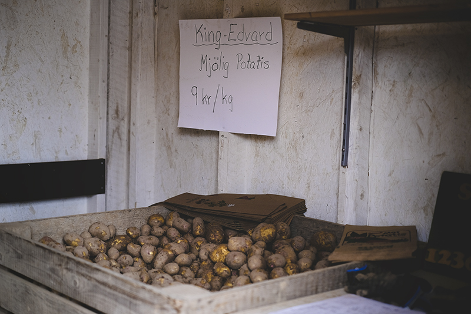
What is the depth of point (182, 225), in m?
2.936
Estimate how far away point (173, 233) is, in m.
2.873
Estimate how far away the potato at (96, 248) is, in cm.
263.9
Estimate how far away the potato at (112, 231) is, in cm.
288.9
